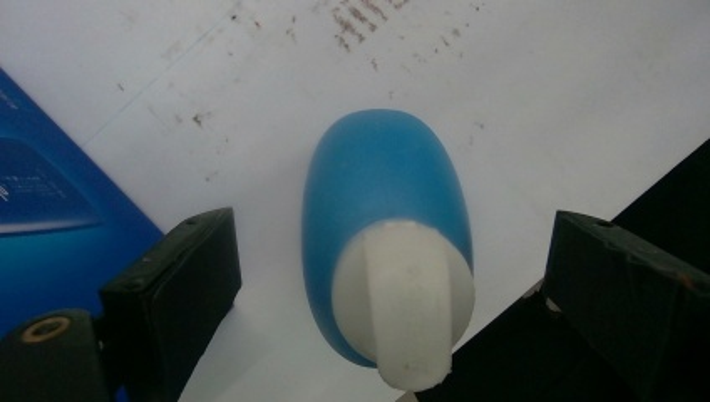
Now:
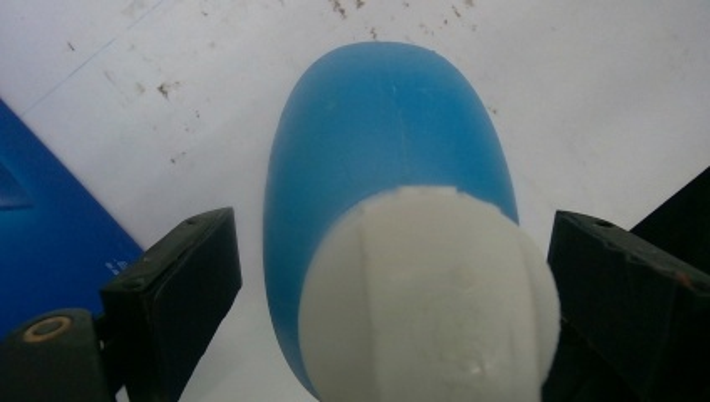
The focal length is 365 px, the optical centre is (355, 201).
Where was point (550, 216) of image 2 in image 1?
[533, 215]
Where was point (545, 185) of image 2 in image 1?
[528, 188]
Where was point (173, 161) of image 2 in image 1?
[207, 180]
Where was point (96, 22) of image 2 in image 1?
[140, 66]
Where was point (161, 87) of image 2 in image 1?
[196, 118]
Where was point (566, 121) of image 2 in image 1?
[545, 132]
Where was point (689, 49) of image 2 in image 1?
[652, 64]
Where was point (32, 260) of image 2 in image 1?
[110, 267]
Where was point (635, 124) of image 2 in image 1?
[607, 132]
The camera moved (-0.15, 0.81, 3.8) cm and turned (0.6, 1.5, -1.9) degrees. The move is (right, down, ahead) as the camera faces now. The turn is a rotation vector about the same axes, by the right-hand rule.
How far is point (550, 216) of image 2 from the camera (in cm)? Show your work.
Match in image 1: (533, 215)
Lens distortion: small
Without the rotation = (533, 215) rotated by (-0.6, -1.5, 1.9) degrees = (521, 224)
Parallax in x = 521 − 550 = -29 px
Pixels from centre = 521 − 355 = 166 px
Depth = (focal length × move right − pixels from centre × move ahead) ÷ parallax = (365 × (-0.15) − 166 × 3.8) ÷ (-29) = (-54.75 − 630.8) ÷ (-29) = -685.55 ÷ (-29) = 23.6 cm
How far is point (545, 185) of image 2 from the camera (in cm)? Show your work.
Match in image 1: (528, 188)
Lens distortion: small
Without the rotation = (528, 188) rotated by (-0.6, -1.5, 1.9) degrees = (517, 197)
Parallax in x = 517 − 545 = -28 px
Pixels from centre = 517 − 355 = 162 px
Depth = (focal length × move right − pixels from centre × move ahead) ÷ parallax = (365 × (-0.15) − 162 × 3.8) ÷ (-28) = (-54.75 − 615.6) ÷ (-28) = -670.35 ÷ (-28) = 23.9 cm
